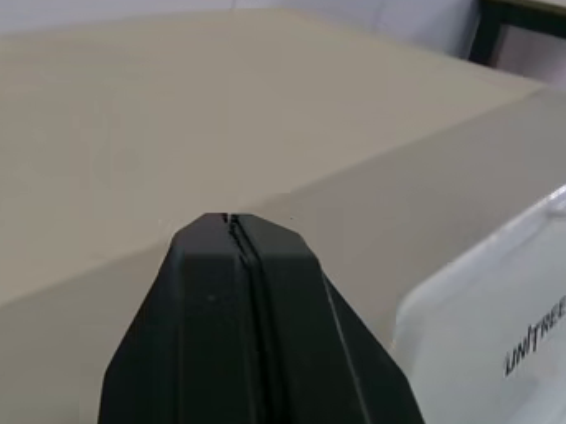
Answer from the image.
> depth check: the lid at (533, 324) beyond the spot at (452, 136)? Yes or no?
No.
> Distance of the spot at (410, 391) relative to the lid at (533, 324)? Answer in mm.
126mm.
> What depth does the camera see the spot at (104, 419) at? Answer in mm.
61mm.
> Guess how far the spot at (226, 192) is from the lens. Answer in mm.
357mm.
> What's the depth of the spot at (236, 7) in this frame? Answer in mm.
787mm.
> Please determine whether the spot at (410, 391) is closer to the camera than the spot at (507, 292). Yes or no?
Yes.
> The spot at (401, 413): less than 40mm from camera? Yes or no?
No.
